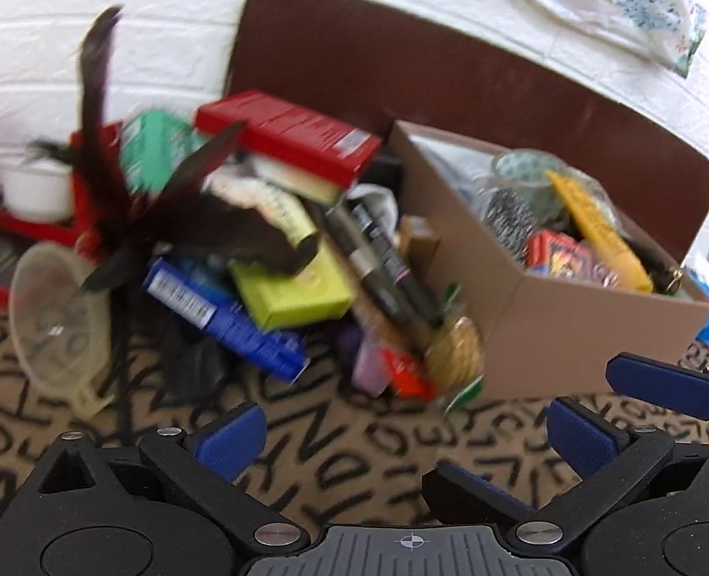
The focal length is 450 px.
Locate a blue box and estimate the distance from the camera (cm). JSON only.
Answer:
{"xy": [223, 311], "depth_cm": 25.4}

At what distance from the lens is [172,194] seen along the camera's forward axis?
0.892 feet

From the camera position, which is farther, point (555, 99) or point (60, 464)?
point (555, 99)

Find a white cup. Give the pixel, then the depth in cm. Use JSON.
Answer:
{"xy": [35, 188], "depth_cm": 30.8}

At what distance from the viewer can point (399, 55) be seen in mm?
439

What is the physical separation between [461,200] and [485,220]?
39mm

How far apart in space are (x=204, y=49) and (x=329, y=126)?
0.186m

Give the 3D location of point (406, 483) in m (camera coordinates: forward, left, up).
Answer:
(0.247, -0.029, -0.116)

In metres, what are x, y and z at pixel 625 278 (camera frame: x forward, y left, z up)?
(0.315, -0.218, 0.009)

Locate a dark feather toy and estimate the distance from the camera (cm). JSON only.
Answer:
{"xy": [152, 215], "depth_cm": 27.5}

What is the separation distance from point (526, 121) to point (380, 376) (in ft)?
1.342

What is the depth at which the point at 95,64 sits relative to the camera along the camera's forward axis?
6.97 inches

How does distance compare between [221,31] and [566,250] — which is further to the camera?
[221,31]

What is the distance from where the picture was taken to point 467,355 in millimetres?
275

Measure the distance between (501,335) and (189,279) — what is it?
198 mm

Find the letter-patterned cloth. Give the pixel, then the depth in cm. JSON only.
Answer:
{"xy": [331, 454], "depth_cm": 25.5}

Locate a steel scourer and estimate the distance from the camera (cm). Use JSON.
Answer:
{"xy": [510, 215], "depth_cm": 34.3}

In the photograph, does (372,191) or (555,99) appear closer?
(372,191)

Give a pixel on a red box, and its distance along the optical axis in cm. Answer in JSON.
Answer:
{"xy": [290, 132], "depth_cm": 32.1}

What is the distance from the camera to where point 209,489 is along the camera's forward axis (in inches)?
2.84

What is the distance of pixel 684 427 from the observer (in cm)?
34.1

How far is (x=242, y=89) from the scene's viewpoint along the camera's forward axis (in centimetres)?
43.0

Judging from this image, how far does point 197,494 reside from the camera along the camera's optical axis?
0.230 ft
